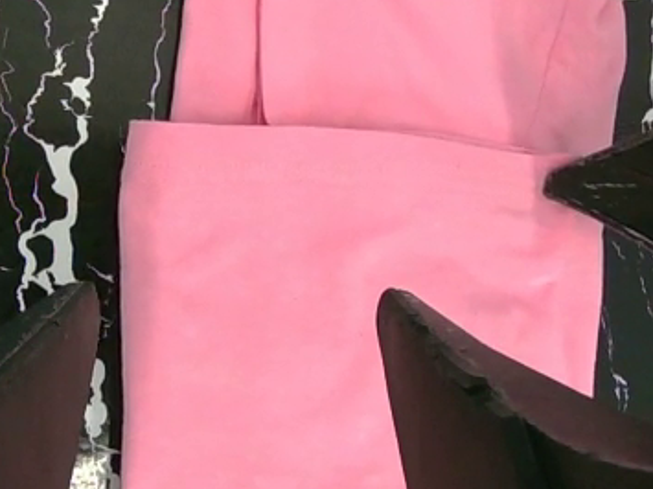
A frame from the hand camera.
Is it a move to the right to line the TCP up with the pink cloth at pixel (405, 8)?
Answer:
Yes
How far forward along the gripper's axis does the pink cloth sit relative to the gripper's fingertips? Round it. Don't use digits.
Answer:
Twenty-one centimetres
